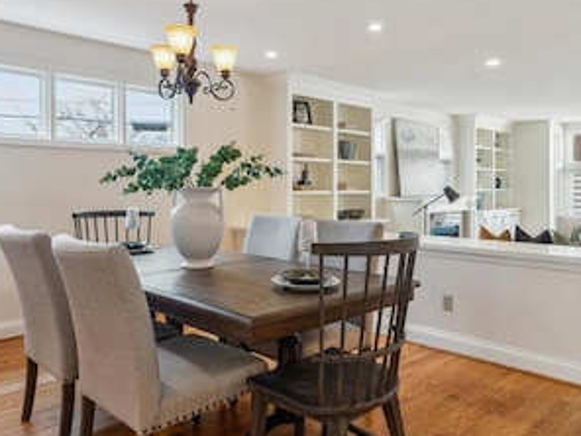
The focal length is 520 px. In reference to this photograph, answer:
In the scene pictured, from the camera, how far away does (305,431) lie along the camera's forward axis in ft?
8.48

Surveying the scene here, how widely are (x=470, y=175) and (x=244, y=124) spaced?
4433mm

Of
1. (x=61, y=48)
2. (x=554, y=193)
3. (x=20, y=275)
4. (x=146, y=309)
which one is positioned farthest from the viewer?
(x=554, y=193)

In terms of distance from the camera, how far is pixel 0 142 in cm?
392

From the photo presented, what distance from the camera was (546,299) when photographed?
10.4ft

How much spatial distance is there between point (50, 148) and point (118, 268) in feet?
9.37

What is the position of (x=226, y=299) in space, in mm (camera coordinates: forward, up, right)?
(2038, -309, -243)

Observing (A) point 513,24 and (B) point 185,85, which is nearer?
(B) point 185,85

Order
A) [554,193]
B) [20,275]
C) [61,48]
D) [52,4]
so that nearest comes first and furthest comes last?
[20,275] < [52,4] < [61,48] < [554,193]

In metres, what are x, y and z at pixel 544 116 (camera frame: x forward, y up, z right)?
(8.53, 1.73, 4.32)

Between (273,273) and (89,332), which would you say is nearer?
(89,332)

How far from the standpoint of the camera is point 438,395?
2.98 metres

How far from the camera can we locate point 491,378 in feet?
10.5

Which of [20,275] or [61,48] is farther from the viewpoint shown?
[61,48]

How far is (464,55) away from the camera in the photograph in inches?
182

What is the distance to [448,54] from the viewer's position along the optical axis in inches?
180

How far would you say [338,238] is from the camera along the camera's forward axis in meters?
2.99

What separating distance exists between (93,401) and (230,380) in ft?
1.89

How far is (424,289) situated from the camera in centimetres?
380

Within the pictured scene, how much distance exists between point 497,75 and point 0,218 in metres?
4.90

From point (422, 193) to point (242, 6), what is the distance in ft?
15.3

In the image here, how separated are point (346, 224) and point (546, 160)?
7.33 metres

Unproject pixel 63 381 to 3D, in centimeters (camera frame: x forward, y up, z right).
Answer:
(235, -71, -99)
